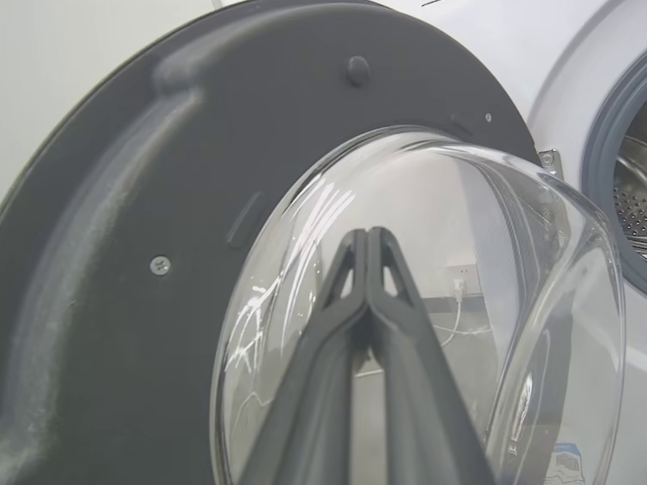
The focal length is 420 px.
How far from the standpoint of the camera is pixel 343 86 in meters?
0.23

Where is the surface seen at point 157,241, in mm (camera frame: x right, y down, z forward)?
(-65, -1, 177)

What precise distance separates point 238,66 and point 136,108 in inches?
1.85

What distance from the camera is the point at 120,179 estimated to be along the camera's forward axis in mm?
172

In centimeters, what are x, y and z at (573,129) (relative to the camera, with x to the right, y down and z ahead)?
(26.8, -12.1, 41.0)

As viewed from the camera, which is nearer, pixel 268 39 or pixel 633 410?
pixel 268 39

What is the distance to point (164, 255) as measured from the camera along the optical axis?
0.18 meters

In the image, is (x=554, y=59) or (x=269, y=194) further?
(x=554, y=59)

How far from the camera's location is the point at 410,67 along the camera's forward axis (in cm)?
26.2

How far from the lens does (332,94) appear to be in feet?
0.74

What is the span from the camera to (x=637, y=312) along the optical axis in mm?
447

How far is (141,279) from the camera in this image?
17.5 centimetres

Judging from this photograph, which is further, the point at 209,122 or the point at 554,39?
the point at 554,39

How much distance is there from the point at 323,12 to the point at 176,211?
0.13m

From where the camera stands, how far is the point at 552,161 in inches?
16.80

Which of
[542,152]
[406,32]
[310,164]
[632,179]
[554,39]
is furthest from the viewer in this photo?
[632,179]

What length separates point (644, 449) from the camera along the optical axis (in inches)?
19.37

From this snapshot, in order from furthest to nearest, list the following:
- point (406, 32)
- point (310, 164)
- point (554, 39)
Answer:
point (554, 39), point (406, 32), point (310, 164)

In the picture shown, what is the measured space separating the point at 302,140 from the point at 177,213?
70 millimetres

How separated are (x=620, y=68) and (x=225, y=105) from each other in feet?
1.30

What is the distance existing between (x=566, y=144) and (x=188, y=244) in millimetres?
410

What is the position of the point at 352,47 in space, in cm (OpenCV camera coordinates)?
(1.6, -11.2, 23.3)

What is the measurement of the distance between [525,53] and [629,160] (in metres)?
0.46
